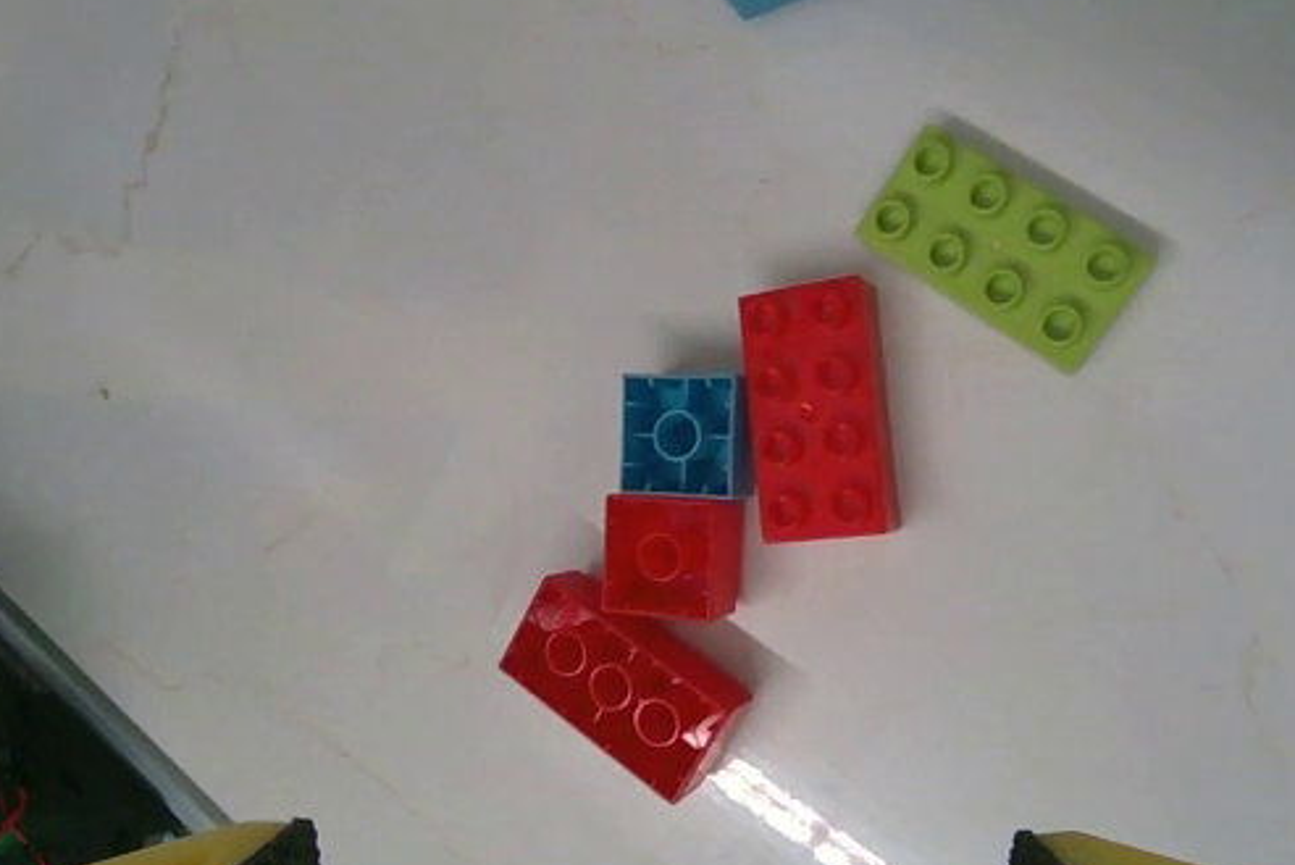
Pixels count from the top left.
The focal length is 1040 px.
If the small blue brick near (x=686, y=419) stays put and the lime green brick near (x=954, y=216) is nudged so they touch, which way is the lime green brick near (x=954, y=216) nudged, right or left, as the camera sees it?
left

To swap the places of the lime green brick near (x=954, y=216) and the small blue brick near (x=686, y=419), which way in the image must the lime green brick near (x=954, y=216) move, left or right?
left

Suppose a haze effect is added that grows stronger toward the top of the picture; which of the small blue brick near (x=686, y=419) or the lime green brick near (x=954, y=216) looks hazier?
the lime green brick

